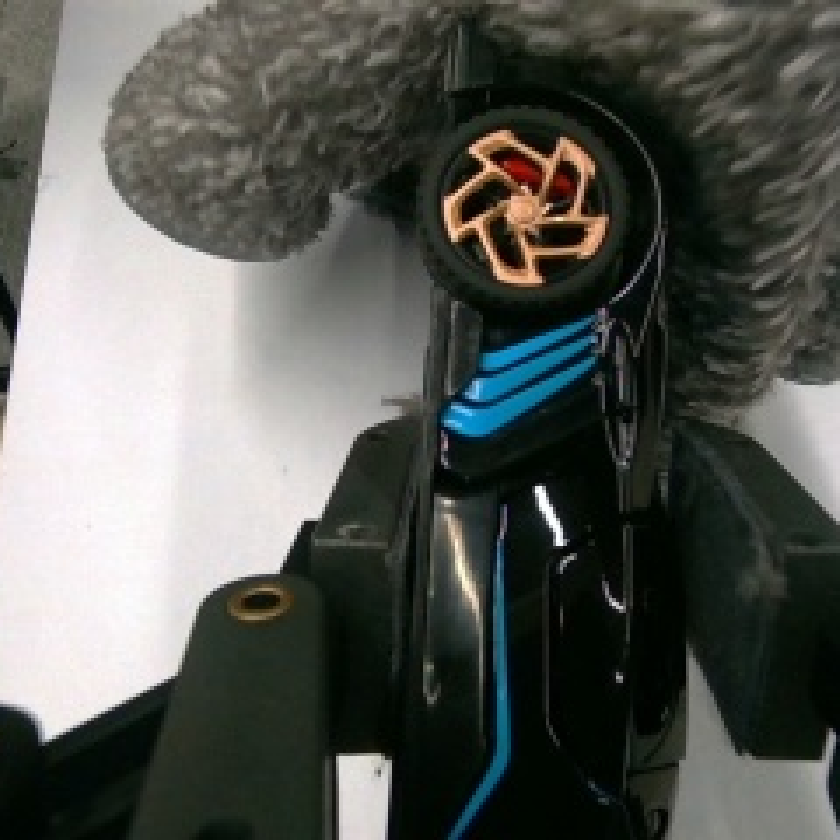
1. Work out how far the fuzzy cloth located at <278, 103> is from the camera's viewpoint.
I'd say 4.9 inches.
2. Quick one: is the small wheel located at <523, 201> under 2 inches wide? Reply YES or NO.
YES.
